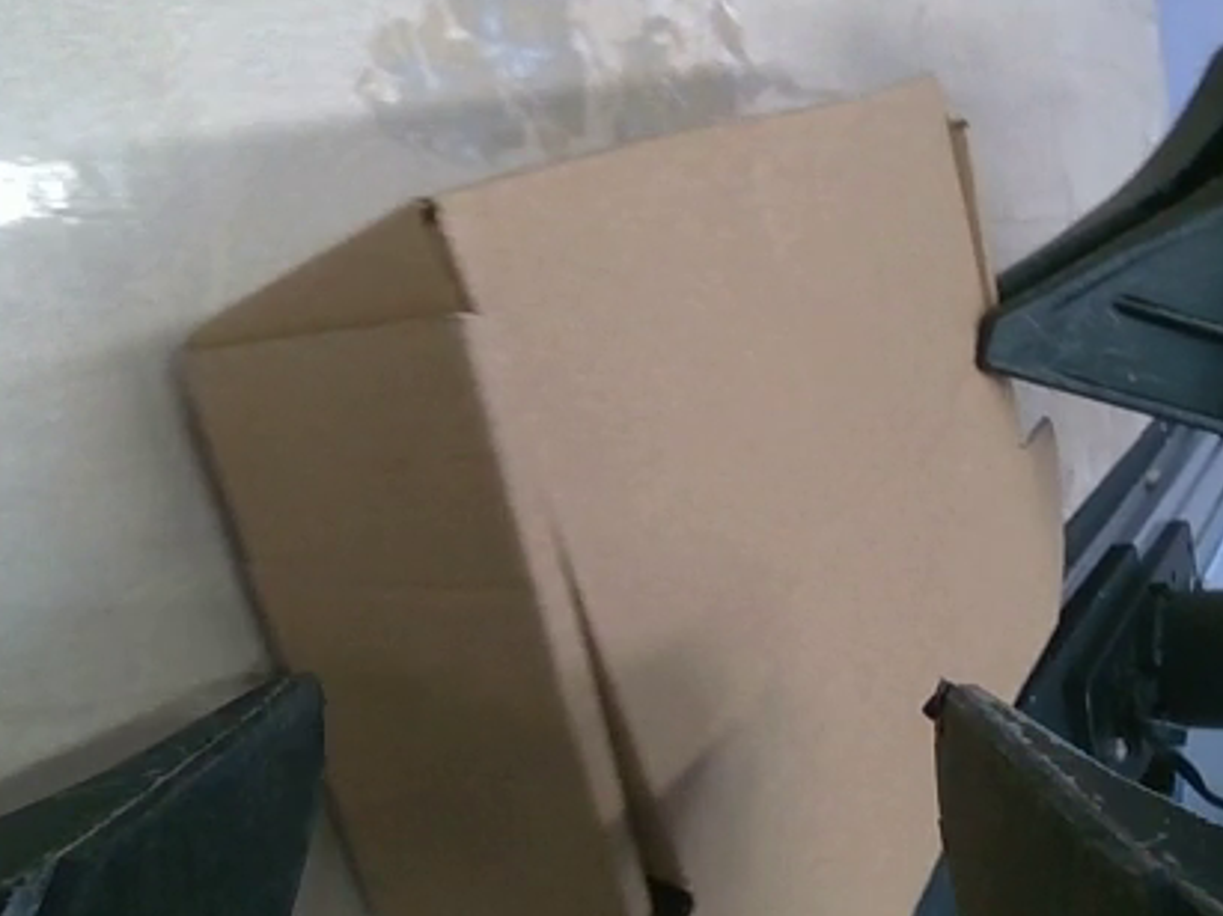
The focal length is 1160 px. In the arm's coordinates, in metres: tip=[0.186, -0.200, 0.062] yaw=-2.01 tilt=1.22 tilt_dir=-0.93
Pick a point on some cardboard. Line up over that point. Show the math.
Cardboard: at (632, 489)
Going straight down, the gripper lands at: (624, 706)
Gap right in the picture ~ -0.003 m
Gap up in the picture ~ 0.028 m
Picture right, in the arm's axes = (cos(yaw), sin(yaw)) = (cos(-2.01), sin(-2.01)) = (-0.425, -0.905)
Picture up, in the arm's axes = (-sin(yaw), cos(yaw)) = (0.905, -0.425)
Move = gap right * picture right + gap up * picture up = -0.003 * (-0.425, -0.905) + 0.028 * (0.905, -0.425) = (0.027, -0.009) m
Target = tip + move = (0.186, -0.200) + (0.027, -0.009) = (0.213, -0.209) m
Length of the move = sqrt(0.027**2 + (-0.009)**2) = 0.028 m
Lined up before the move (within 0.02 m)? 0.028 >= 0.02, so no
